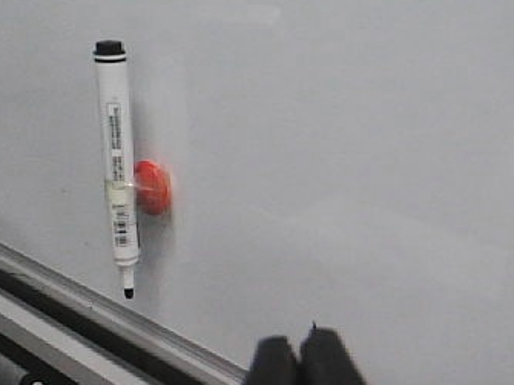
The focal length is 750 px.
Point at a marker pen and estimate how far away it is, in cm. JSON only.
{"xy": [109, 54], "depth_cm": 35.5}
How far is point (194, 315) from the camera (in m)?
0.403
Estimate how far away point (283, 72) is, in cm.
31.9
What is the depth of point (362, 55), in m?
0.292
